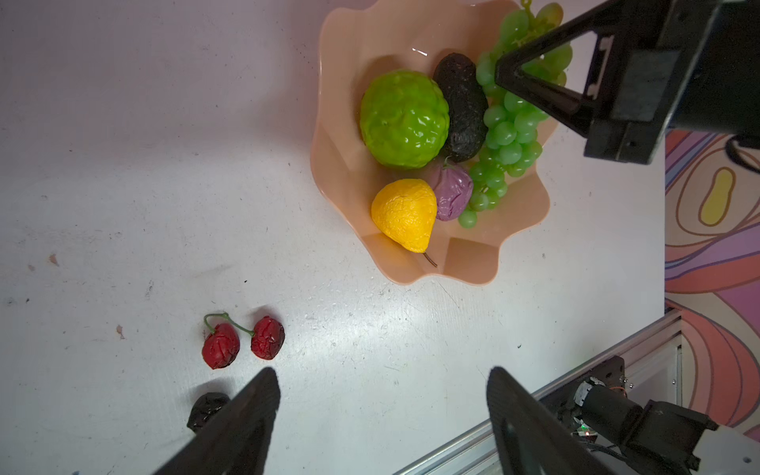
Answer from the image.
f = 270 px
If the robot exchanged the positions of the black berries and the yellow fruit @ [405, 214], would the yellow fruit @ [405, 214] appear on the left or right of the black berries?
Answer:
left
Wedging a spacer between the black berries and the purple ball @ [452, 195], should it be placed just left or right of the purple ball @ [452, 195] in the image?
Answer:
left
